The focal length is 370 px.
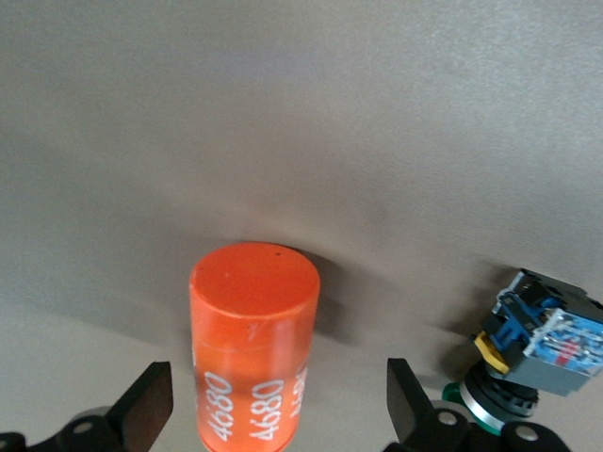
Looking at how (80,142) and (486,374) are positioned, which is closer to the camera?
(80,142)

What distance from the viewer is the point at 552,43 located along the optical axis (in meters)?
0.114

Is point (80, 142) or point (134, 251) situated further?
point (134, 251)

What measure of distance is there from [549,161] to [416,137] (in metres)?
0.051

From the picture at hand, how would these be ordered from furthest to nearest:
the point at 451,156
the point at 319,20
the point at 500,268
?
1. the point at 500,268
2. the point at 451,156
3. the point at 319,20

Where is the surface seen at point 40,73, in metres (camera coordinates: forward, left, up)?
(0.119, 0.086, 0.051)

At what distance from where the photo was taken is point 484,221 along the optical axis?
0.476ft

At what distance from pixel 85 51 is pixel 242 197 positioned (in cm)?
6.9

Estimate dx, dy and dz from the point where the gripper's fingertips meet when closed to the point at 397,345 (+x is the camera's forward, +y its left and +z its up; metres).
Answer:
(0.013, -0.056, 0.006)

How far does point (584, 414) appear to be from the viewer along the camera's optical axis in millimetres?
204

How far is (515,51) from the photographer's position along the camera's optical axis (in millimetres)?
115

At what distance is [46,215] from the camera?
0.143 m

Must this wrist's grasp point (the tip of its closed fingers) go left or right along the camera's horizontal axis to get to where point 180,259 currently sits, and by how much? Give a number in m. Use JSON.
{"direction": "left", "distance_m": 0.042}

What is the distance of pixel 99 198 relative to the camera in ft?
0.459

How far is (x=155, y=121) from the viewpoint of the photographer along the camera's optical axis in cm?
12.6

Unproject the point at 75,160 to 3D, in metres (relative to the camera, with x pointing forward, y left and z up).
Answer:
(0.133, 0.084, 0.026)

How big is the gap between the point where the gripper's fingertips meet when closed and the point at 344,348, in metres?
0.033

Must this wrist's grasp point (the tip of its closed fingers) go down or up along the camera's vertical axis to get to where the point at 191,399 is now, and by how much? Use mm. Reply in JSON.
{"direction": "down", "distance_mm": 30}

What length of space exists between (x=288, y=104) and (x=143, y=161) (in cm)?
5.7

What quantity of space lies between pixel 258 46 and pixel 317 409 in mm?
180

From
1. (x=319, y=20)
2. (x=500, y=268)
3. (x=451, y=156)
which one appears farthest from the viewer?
(x=500, y=268)

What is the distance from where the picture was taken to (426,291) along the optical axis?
162 mm

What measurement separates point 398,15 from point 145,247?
12.6cm

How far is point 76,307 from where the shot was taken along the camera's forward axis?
6.53 inches

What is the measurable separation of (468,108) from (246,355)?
0.368 ft

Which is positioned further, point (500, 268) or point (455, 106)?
point (500, 268)

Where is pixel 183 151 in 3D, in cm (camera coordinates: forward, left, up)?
(13.1, 4.4, 2.8)
